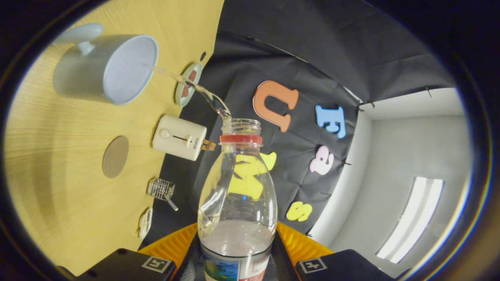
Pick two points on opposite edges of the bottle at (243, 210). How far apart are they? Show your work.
Real span ≈ 5.6 cm
Opposite edges: (197, 210), (277, 210)
Span in pixels = 277 − 197 = 80 px
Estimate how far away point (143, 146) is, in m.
0.40
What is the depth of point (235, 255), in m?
0.09
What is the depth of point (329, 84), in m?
0.95
